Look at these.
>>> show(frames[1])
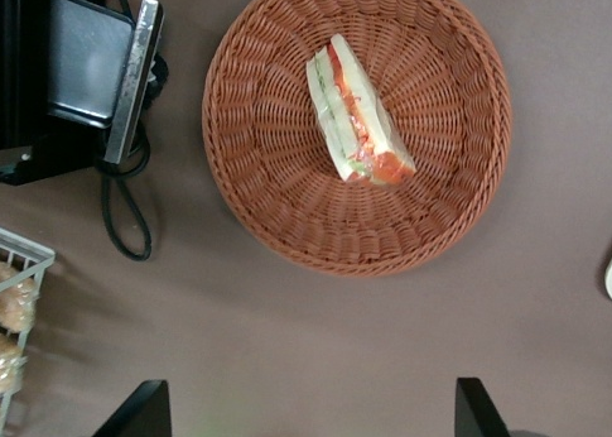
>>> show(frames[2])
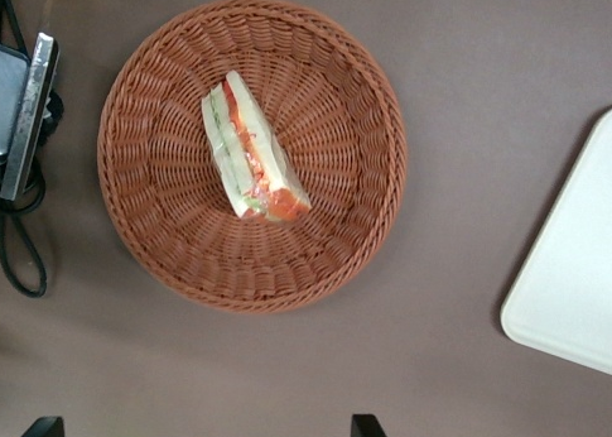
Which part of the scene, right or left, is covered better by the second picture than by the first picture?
right
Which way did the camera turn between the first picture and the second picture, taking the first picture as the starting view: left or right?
right
